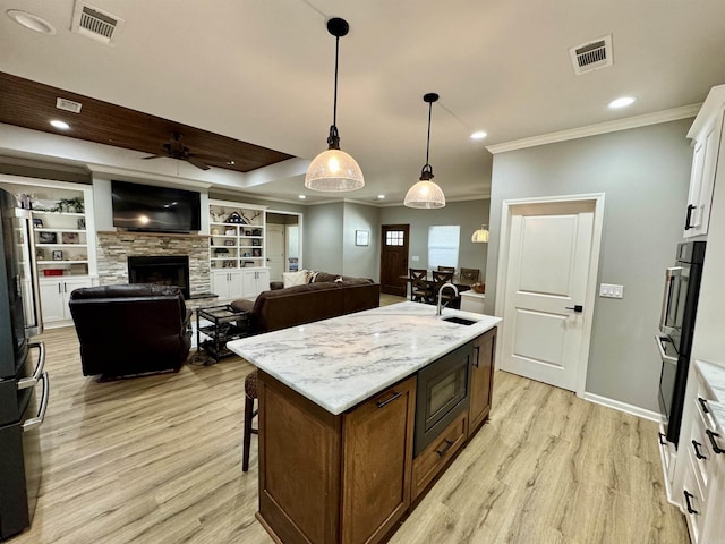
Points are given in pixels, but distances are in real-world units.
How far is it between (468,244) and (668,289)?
526cm

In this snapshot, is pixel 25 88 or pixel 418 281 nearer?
pixel 25 88

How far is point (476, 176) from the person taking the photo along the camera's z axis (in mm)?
5223

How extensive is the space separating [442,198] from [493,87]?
0.88 m

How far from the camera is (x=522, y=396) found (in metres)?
3.09

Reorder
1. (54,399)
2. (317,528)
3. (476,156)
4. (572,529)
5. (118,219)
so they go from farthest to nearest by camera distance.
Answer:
1. (118,219)
2. (476,156)
3. (54,399)
4. (572,529)
5. (317,528)

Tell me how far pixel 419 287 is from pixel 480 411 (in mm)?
3950

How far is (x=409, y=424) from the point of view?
1.55 meters

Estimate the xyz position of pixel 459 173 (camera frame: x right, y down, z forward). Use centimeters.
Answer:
(163, -165, 508)

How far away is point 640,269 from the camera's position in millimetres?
2701

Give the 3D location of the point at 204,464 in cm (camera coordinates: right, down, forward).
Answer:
(-108, 132, 207)

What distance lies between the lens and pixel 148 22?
1.68m

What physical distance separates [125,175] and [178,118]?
10.8ft

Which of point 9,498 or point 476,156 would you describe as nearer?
point 9,498

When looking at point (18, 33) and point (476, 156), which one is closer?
point (18, 33)

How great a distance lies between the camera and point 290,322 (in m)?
4.04

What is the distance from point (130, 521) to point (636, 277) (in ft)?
13.5

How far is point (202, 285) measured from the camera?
6.46 metres

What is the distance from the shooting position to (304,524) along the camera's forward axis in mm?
1386

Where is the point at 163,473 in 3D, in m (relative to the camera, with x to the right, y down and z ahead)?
(-1.30, 1.32, 1.97)

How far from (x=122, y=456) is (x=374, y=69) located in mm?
3211

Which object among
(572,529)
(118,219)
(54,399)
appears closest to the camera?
(572,529)

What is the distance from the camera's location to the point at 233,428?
2457 mm
